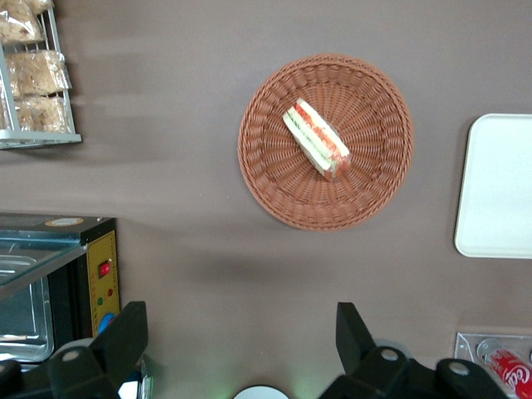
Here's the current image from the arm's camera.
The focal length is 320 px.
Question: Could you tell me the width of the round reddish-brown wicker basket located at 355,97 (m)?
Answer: About 0.292 metres.

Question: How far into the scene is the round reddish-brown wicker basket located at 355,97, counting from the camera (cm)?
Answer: About 56.6 centimetres.

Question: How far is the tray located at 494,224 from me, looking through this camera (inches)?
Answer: About 24.0 inches.

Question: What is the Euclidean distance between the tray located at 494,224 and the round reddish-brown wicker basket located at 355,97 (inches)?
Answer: About 14.2 inches.

